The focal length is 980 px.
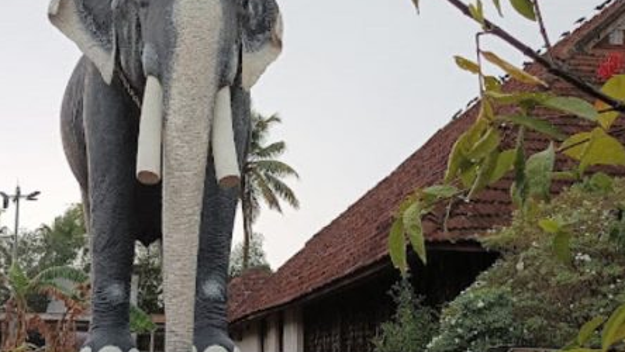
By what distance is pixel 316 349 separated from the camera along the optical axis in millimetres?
13448

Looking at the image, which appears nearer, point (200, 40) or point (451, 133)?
point (200, 40)

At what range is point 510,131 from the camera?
24.4ft

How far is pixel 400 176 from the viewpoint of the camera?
13517mm

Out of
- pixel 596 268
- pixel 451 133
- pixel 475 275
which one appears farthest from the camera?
pixel 451 133

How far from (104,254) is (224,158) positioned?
685 mm

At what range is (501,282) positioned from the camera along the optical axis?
26.0ft

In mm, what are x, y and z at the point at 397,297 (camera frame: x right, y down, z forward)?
(773, 1112, 9140)

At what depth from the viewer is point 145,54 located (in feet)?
9.45

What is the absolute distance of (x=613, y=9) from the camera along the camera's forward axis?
10524 millimetres

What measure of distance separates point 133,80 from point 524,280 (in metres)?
5.25

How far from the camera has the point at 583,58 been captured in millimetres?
9569

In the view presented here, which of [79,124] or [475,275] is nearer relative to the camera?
[79,124]

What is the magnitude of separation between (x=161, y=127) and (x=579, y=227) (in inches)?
205

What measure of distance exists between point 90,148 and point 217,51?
0.72m

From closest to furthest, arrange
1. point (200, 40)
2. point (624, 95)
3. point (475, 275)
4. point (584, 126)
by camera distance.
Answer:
point (624, 95), point (200, 40), point (584, 126), point (475, 275)

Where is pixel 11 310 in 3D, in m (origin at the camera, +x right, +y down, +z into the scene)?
(-4.35, 1.95, 14.03)

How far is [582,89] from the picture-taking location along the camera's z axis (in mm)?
1104

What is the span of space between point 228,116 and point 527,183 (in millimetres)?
1790

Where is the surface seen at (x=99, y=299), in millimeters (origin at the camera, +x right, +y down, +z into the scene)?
(-692, 400, 3165)

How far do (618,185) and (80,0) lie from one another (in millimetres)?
5195

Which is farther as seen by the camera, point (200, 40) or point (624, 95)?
point (200, 40)

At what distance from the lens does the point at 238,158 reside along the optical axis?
319 centimetres
